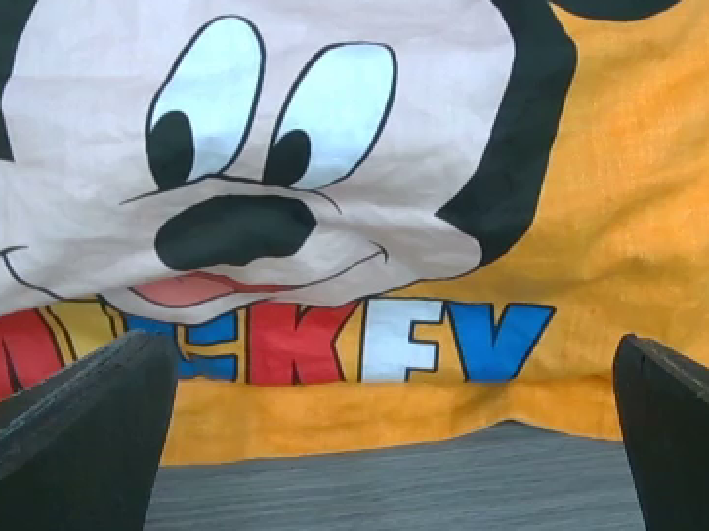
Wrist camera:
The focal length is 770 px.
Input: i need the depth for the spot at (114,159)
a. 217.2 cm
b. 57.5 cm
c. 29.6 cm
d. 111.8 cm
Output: c. 29.6 cm
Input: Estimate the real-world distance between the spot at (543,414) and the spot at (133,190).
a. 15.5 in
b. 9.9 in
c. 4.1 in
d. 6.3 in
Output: b. 9.9 in
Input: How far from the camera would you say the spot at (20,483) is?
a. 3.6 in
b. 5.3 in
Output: a. 3.6 in
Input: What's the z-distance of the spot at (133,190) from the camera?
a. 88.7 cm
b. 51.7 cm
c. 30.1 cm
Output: c. 30.1 cm
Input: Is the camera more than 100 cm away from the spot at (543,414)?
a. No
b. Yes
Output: a. No
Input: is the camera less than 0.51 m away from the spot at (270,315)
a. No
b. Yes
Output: b. Yes
